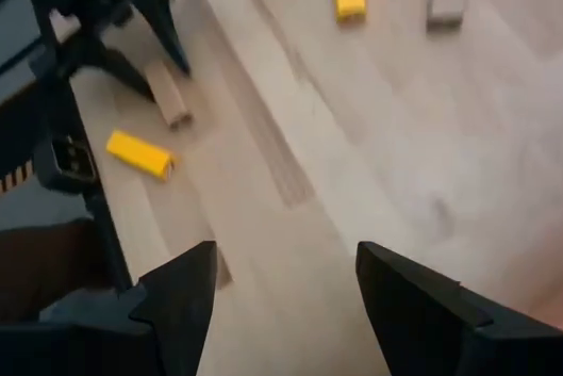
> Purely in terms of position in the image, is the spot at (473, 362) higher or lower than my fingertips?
Lower
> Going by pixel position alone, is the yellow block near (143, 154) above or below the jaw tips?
Above
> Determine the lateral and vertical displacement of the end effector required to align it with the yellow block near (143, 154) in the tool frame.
Left by 11.7 cm, then down by 2.3 cm
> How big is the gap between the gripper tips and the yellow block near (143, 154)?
Around 24.7 cm
